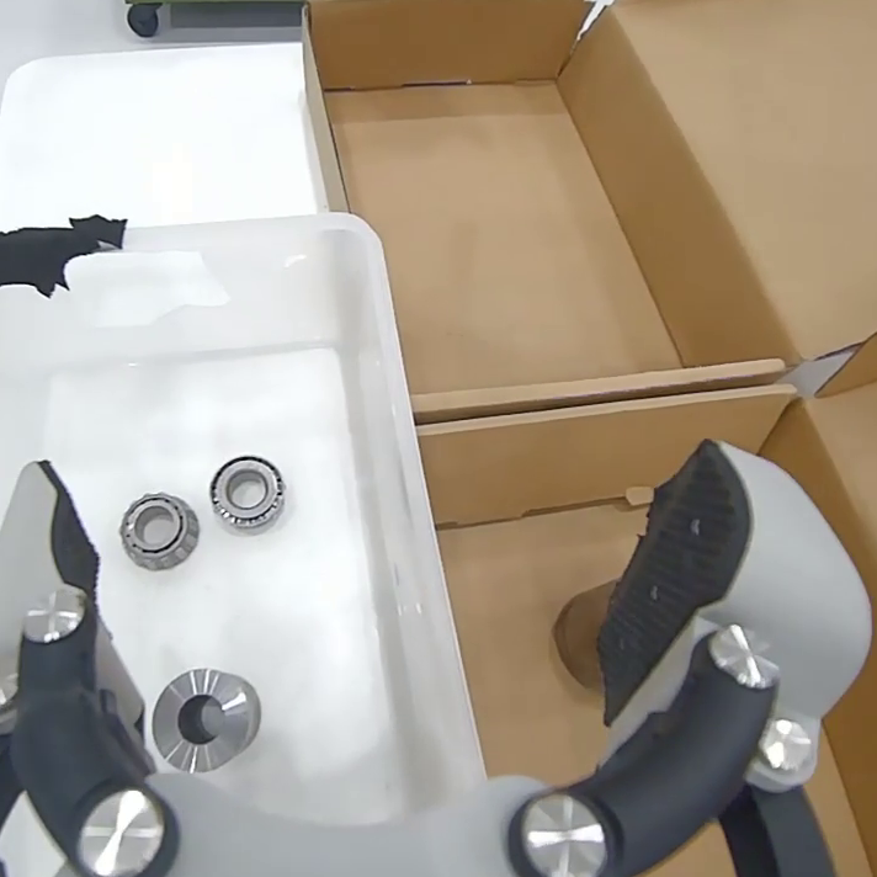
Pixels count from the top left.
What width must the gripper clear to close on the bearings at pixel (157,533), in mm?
Approx. 37 millimeters
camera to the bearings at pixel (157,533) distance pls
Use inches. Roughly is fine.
Approx. 12 inches
